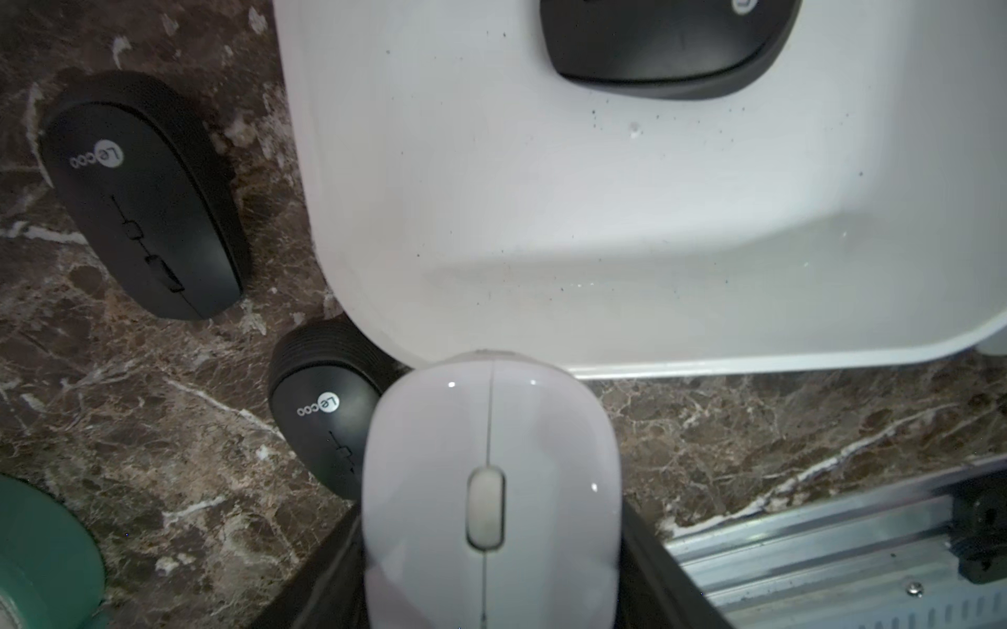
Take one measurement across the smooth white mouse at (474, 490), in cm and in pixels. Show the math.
Physical size ≈ 5.4 cm
Edges: (362, 490), (621, 490)
Size in the image = 621 - 362 = 259 px
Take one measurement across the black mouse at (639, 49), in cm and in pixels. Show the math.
Physical size ≈ 8.5 cm
Edges: (547, 49), (781, 49)
Size in the image = 781 - 547 = 234 px
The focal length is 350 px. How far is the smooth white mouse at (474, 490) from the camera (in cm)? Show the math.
Depth = focal length × physical size / size in the image = 350 × 5.4 / 259 = 7.3 cm
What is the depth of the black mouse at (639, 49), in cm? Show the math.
Depth = focal length × physical size / size in the image = 350 × 8.5 / 234 = 12.7 cm
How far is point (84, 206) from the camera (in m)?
0.14
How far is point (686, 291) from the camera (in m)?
0.18
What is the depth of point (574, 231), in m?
0.17
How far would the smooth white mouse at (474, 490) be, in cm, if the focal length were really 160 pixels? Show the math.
Depth = focal length × physical size / size in the image = 160 × 5.4 / 259 = 3.3 cm
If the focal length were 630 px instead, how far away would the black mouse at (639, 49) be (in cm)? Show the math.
Depth = focal length × physical size / size in the image = 630 × 8.5 / 234 = 22.9 cm
